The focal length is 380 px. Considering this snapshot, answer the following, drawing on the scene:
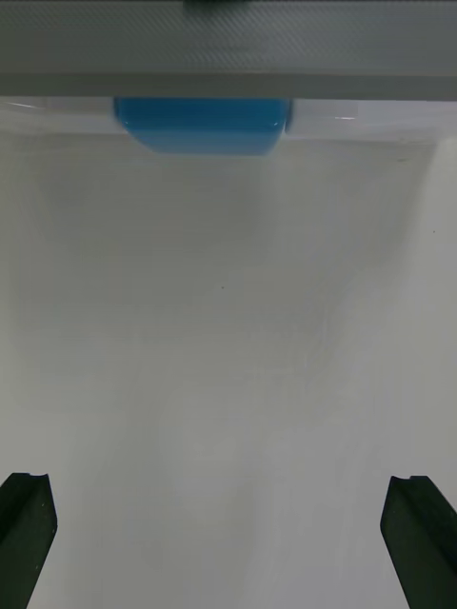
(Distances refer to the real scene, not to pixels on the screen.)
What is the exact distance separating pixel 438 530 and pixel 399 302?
157mm

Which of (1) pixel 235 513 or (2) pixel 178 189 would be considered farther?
(1) pixel 235 513

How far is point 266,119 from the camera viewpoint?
0.10 metres

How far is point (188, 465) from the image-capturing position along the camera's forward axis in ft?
0.79

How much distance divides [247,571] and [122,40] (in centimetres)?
30.2

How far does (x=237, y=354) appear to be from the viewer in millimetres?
226

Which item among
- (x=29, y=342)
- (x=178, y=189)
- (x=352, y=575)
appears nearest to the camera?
(x=178, y=189)

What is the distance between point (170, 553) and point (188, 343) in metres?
0.15

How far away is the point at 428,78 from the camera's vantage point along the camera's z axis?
61 mm

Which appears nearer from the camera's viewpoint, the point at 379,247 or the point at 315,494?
the point at 379,247

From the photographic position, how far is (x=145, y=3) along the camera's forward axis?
0.194 ft

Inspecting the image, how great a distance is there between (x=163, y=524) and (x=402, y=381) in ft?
0.60

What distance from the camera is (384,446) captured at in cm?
23.2

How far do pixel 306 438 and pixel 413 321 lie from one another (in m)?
0.10

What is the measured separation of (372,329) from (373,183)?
8.2cm

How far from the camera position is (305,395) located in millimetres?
229

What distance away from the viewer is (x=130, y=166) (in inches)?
8.04

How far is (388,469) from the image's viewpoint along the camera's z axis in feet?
0.77

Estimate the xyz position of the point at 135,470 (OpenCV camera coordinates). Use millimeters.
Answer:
(-57, 108, 244)

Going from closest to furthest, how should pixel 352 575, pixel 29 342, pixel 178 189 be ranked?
pixel 178 189 < pixel 29 342 < pixel 352 575

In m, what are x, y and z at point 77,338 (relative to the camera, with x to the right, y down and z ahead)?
(-0.089, 0.020, 0.228)

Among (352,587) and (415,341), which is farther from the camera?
(352,587)

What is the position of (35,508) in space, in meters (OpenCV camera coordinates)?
(-0.042, 0.045, 0.082)
